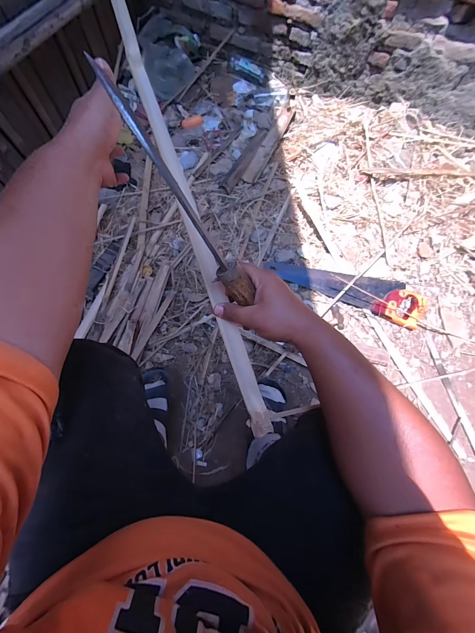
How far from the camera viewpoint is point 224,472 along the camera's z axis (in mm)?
724

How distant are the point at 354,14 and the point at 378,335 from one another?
41.48 inches

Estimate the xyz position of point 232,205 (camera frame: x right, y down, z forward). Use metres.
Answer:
(-0.018, -0.373, 0.939)

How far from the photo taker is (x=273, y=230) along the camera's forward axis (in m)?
0.917

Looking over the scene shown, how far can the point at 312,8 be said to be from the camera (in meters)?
0.939

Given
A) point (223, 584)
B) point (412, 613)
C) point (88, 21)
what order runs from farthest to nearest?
point (88, 21) → point (223, 584) → point (412, 613)

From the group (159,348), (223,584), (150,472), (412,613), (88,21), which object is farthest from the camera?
(88,21)

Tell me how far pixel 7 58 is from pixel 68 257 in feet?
2.750

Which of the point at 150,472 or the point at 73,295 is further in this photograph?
the point at 150,472

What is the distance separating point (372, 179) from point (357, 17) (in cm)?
51.6

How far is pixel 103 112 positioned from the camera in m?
0.298

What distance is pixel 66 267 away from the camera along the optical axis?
10.36 inches

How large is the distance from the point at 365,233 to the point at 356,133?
42.3 centimetres

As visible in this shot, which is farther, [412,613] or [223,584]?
[223,584]

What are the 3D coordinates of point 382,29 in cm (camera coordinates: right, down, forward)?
(48.7, -96.4, 93.6)

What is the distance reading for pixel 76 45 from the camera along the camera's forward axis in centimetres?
89.8

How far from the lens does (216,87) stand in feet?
3.637

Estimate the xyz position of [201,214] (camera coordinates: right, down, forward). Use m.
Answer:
(-0.116, -0.332, 0.903)

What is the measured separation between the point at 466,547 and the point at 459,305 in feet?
2.818

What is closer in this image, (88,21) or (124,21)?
(124,21)

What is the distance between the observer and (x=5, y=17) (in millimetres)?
709

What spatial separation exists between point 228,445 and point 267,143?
1.023 meters

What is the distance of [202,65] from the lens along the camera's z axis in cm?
110.0
